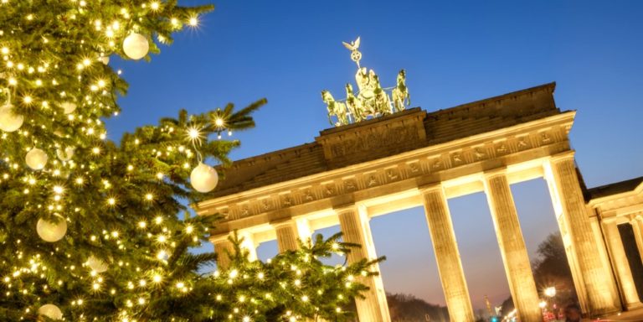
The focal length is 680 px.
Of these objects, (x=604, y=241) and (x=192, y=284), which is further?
(x=604, y=241)

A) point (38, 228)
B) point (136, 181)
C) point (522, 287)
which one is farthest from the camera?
point (522, 287)

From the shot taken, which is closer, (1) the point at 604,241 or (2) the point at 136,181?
(2) the point at 136,181

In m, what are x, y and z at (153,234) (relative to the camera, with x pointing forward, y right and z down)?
(7.77, -1.92, 0.84)

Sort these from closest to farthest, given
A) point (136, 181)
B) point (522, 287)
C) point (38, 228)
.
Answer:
point (38, 228) < point (136, 181) < point (522, 287)

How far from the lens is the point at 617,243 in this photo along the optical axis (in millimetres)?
40281

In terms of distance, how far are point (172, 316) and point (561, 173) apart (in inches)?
1395

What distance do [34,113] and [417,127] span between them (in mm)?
35547

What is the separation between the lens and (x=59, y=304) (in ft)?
25.2

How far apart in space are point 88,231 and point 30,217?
0.93 m

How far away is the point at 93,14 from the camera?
23.2 feet

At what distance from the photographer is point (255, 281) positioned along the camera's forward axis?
8.14 meters

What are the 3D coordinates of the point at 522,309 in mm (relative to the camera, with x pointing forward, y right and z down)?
(37875, 11190, 8294)

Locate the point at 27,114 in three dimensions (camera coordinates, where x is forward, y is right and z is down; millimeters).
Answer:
(6172, -2676, -423)

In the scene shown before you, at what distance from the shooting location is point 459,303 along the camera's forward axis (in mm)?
38344

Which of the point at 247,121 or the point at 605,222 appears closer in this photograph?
the point at 247,121

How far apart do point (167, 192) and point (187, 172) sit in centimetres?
36

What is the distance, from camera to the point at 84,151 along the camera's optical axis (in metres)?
7.12

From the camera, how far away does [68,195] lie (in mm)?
6566

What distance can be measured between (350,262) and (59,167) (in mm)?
33840

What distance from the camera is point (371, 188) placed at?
40.7 m

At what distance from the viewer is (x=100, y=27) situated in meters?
7.20

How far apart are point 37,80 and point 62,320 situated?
2.37 metres
